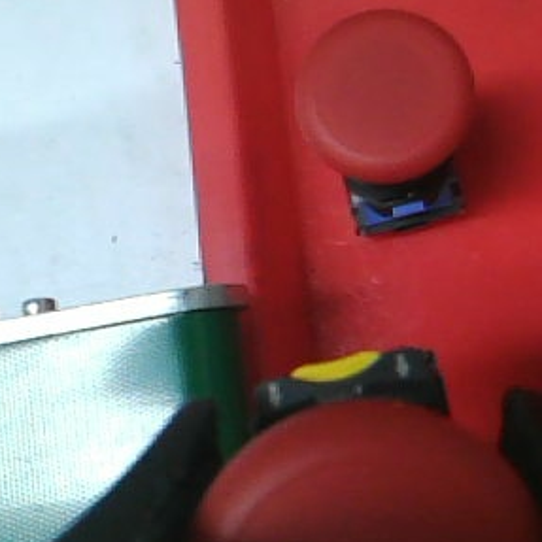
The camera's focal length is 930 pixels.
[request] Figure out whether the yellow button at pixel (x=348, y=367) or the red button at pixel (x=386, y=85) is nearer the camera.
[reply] The yellow button
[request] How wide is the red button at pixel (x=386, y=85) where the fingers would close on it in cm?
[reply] 3.7 cm
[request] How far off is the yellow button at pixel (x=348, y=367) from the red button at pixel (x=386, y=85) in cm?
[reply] 10.0 cm
